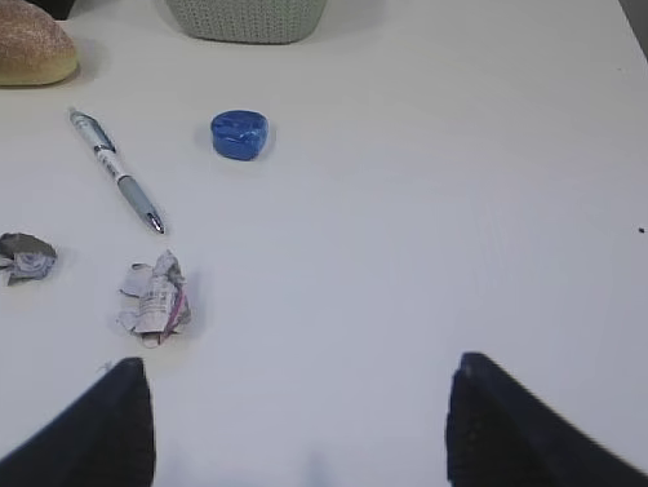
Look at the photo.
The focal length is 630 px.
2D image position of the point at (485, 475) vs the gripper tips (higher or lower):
Lower
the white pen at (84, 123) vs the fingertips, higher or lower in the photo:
Higher
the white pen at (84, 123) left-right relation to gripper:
Left
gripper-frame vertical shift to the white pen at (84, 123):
44 mm down
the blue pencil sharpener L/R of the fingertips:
Left
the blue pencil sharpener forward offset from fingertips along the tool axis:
357 mm
